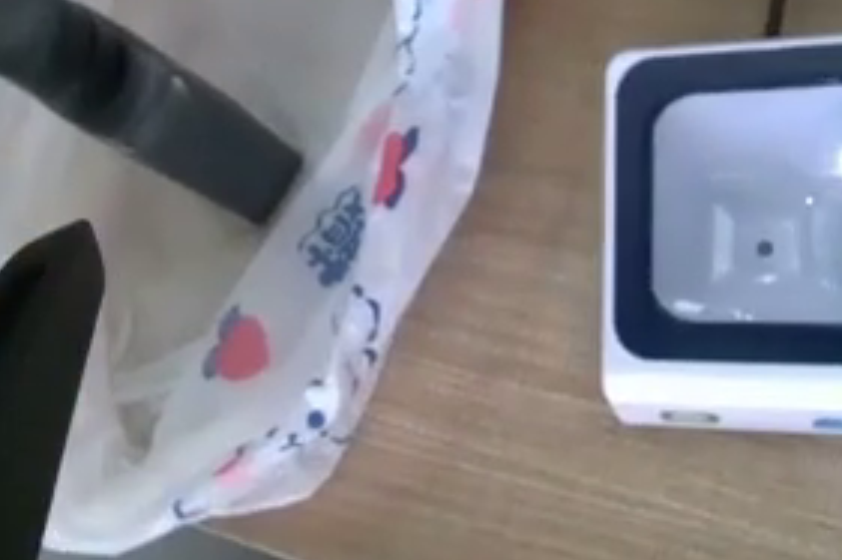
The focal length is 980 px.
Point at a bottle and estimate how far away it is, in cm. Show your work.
Location: (97, 76)
Edge pixels: (96, 135), (151, 46)
Apparent span = √((151 - 96)² + (135 - 46)²) = 105 px
Actual span ≈ 3.4 cm
Distance = focal length × actual span / apparent span = 980 × 3.4 / 105 = 31.7 cm
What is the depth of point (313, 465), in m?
0.37
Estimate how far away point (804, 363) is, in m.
0.27
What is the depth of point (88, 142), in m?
0.40
